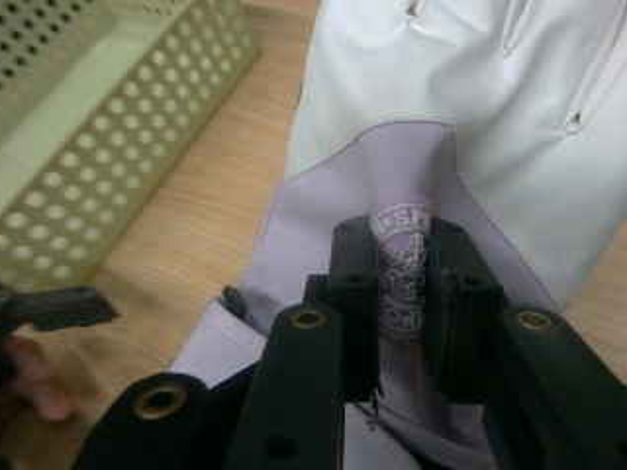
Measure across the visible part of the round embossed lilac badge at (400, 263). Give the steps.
True size ≈ 3.0 cm
Edge pixels: (400, 196), (400, 333)
Size in the image = 333 - 196 = 137 px
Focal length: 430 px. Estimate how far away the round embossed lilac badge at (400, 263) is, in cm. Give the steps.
Depth = focal length × true size / size in the image = 430 × 3.0 / 137 = 9.4 cm
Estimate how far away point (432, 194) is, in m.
0.10
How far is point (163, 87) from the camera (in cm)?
29.4
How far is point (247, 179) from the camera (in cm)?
31.1
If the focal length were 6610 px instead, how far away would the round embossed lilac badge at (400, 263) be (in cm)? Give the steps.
Depth = focal length × true size / size in the image = 6610 × 3.0 / 137 = 144.7 cm
